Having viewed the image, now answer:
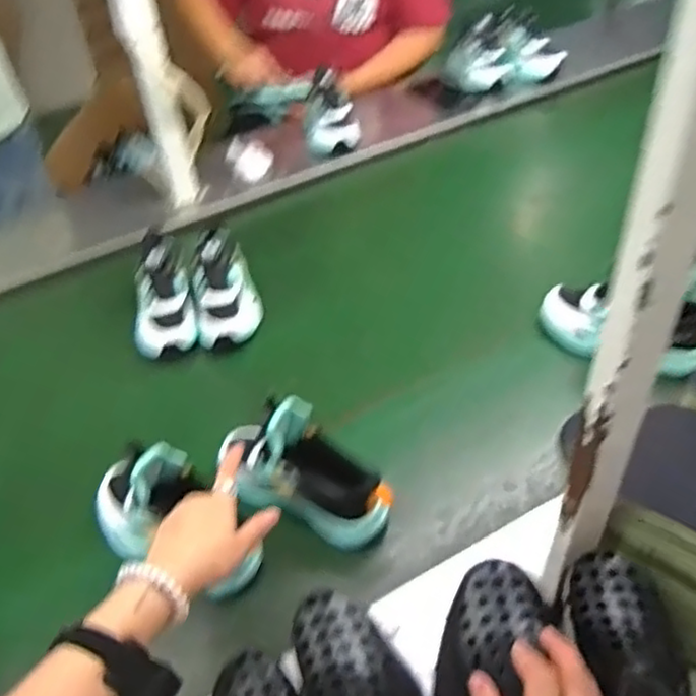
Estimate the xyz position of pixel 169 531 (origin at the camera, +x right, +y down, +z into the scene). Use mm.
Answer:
(-150, 154, 562)

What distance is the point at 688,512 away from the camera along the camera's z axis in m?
0.552

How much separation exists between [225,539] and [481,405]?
419 millimetres

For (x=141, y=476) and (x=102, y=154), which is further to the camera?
(x=102, y=154)

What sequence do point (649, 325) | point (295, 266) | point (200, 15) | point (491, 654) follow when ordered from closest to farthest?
1. point (649, 325)
2. point (491, 654)
3. point (295, 266)
4. point (200, 15)

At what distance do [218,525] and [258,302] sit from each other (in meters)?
0.489

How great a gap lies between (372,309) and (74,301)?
0.441 meters

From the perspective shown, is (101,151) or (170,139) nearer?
(170,139)

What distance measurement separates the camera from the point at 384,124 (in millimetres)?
1577

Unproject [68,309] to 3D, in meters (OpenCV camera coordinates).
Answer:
(-0.410, -0.056, 0.998)

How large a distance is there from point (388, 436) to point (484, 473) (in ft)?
0.424

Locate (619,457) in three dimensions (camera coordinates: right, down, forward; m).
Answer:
(0.195, 0.079, 0.504)

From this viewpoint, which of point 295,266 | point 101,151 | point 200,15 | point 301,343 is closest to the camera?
point 301,343

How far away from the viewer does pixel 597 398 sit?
45.5 cm

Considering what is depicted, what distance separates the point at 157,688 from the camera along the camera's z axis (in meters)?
0.494

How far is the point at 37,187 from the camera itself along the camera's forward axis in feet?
4.612

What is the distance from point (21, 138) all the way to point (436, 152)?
80.7 centimetres

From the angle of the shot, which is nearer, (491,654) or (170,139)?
(491,654)

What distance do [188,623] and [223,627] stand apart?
36 mm

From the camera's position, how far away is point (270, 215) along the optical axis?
1.212 m

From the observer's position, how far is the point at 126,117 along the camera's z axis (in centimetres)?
199.1

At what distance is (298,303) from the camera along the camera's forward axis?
3.410 ft

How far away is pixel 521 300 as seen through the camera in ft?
3.377
